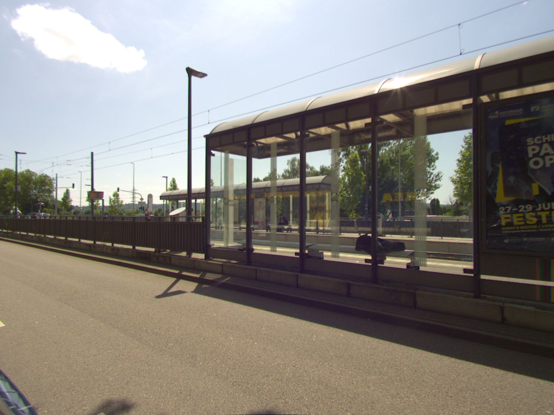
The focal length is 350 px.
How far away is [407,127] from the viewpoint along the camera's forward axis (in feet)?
22.6

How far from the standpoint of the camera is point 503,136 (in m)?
4.25

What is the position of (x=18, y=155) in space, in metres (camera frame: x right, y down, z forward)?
(-15.16, -3.00, 19.99)

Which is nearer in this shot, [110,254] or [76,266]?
[76,266]

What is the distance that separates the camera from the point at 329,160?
5669 millimetres

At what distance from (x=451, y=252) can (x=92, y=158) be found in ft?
139

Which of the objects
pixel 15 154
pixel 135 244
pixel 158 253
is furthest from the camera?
pixel 15 154

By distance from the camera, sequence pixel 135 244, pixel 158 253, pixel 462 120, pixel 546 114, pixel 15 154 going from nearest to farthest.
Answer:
pixel 546 114 < pixel 462 120 < pixel 158 253 < pixel 135 244 < pixel 15 154

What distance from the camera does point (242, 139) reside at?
285 inches

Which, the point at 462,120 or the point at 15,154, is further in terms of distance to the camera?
the point at 15,154

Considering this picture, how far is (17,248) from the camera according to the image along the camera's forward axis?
49.7 ft

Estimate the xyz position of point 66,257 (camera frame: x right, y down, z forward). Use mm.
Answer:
(-7283, 1667, 11837)

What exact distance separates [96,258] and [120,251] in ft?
3.02

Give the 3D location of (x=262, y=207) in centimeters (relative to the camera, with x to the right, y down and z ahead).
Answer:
(-100, 0, 2416)

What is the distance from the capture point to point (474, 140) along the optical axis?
4.52 meters

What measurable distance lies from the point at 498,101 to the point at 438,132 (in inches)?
87.9

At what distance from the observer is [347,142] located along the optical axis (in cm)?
767

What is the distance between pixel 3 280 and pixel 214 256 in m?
4.86

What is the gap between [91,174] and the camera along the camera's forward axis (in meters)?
42.3

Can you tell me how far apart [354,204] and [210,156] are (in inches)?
1318

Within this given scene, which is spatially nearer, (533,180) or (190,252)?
(533,180)

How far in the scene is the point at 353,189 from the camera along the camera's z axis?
3937 cm

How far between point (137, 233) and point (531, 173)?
918 centimetres
